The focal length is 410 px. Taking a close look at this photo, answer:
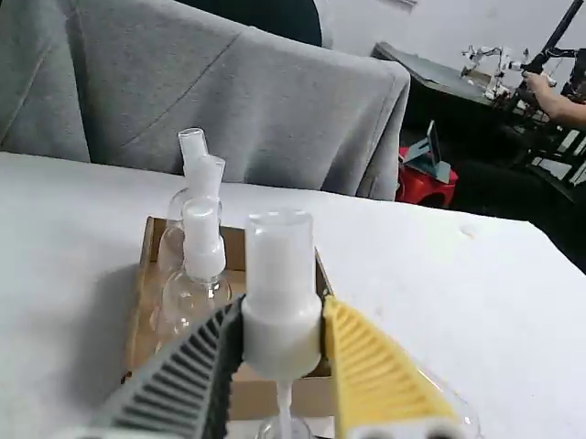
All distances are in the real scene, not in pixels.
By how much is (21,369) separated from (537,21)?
2.881 metres

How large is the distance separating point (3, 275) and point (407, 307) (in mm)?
350

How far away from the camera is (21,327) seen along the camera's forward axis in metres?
0.280

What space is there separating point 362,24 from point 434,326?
223.5 centimetres

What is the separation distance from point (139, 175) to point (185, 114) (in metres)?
0.084

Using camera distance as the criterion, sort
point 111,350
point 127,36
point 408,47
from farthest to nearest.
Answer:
point 408,47
point 127,36
point 111,350

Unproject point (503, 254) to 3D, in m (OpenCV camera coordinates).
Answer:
(0.281, 0.045, 0.558)

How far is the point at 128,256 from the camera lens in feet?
1.178

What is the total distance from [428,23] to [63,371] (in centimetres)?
252.6

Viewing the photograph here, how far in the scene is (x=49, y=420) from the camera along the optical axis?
0.790 ft

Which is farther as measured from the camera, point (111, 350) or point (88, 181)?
point (88, 181)

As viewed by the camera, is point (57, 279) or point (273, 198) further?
point (273, 198)

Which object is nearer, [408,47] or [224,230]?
[224,230]

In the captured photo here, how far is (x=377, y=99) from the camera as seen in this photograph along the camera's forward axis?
0.520 meters

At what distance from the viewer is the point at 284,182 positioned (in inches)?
21.77

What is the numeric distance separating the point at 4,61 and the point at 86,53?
0.081 m

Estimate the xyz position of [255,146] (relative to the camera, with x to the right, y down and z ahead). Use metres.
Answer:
(-0.047, -0.092, 0.509)

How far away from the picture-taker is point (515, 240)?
60.1cm

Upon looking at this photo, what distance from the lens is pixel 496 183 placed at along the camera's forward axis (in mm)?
1407

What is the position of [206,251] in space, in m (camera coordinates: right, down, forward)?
(-0.047, 0.016, 0.223)

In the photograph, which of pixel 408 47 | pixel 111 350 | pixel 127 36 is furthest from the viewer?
pixel 408 47

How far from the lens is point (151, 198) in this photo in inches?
17.03

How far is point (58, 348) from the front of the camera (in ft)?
0.905
